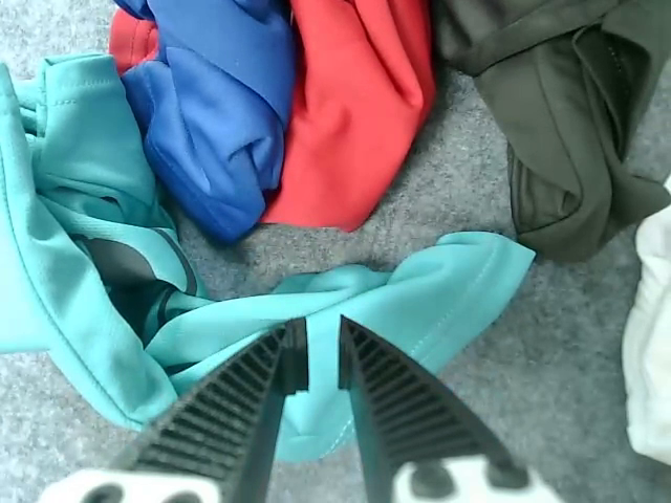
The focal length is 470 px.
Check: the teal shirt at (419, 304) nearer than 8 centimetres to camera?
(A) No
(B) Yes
A
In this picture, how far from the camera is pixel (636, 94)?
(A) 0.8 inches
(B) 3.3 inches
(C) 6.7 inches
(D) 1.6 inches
C
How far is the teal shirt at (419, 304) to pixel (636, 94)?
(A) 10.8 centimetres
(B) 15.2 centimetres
A
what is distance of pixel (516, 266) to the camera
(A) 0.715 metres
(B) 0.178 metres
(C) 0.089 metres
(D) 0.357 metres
B
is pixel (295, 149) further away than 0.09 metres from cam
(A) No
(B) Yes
B
